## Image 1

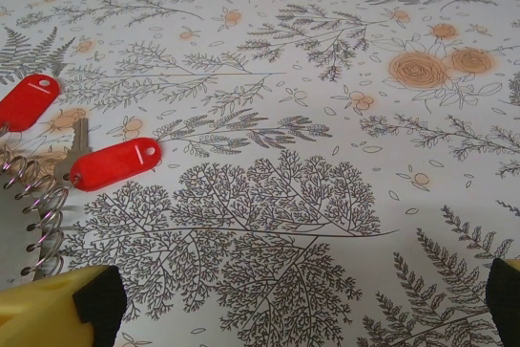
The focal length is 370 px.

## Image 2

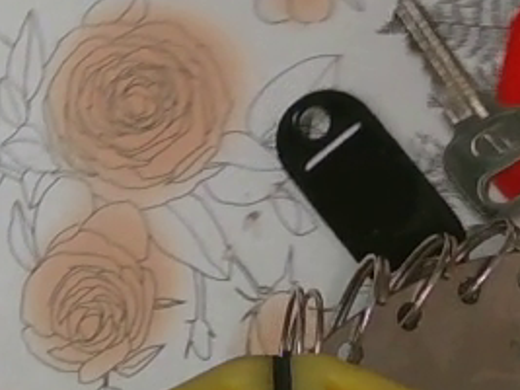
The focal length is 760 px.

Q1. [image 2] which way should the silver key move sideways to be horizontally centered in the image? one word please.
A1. Left.

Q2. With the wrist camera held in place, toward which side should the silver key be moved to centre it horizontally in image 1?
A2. Right.

